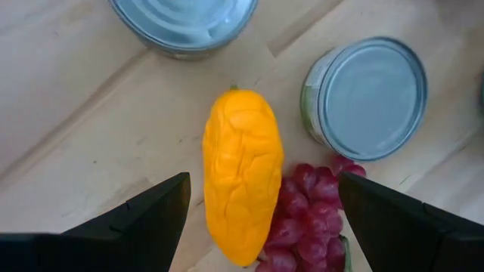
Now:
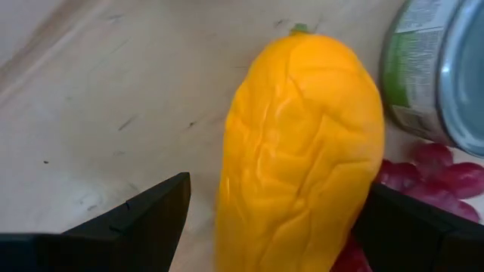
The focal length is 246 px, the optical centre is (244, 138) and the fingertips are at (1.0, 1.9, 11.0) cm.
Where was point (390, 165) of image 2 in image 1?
[310, 168]
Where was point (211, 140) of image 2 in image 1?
[193, 150]
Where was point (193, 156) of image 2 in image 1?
[182, 160]
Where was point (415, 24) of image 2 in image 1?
[312, 82]
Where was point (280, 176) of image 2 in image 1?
[226, 167]
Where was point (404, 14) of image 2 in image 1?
[309, 75]
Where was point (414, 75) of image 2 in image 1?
[311, 112]
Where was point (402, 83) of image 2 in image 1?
[309, 116]
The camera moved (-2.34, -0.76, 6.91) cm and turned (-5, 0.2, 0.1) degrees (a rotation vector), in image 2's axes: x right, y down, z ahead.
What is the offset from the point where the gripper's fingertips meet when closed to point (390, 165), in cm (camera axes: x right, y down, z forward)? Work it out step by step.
Match in image 1: (310, 168)
Lens distortion: small
With the camera's turn undone = (310, 168) rotated by (5, -0.2, -0.1) degrees = (309, 146)
Shift in x = 309 - 390 = -81 px
Pixels from centre = 309 - 244 = 65 px
Depth = (focal length × move right - pixels from centre × move ahead) / shift = (246 × (-2.34) - 65 × 6.91) / (-81) = (-575.64 - 449.15) / (-81) = -1024.79 / (-81) = 12.7 cm
Right of the camera = (x - centre x) × depth / focal length = (390 - 244) × 12.7 / 246 = 7.5 cm
Down from the camera = (y - centre y) × depth / focal length = (165 - 138) × 12.7 / 246 = 1.4 cm
Offset = (right, down, depth) - fingertips = (7.5, 1.4, 12.7) - (1.0, 1.9, 11.0) = (6.5, -0.5, 1.7) cm
Would the fingertips close on that exact spot? no
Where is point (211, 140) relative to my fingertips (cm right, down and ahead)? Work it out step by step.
Match in image 1: (193, 150)
Lens distortion: small
With the camera's turn undone = (193, 150) rotated by (5, -0.2, -0.1) degrees = (192, 129)
Shift in x = 192 - 211 = -19 px
Pixels from centre = 192 - 244 = -52 px
Depth = (focal length × move right - pixels from centre × move ahead) / shift = (246 × (-2.34) - (-52) × 6.91) / (-19) = (-575.64 - (-359.32)) / (-19) = -216.32 / (-19) = 11.4 cm
Right of the camera = (x - centre x) × depth / focal length = (211 - 244) × 11.4 / 246 = -1.5 cm
Down from the camera = (y - centre y) × depth / focal length = (140 - 138) × 11.4 / 246 = 0.1 cm
Offset = (right, down, depth) - fingertips = (-1.5, 0.1, 11.4) - (1.0, 1.9, 11.0) = (-2.5, -1.8, 0.4) cm
Would the fingertips close on that exact spot? maybe
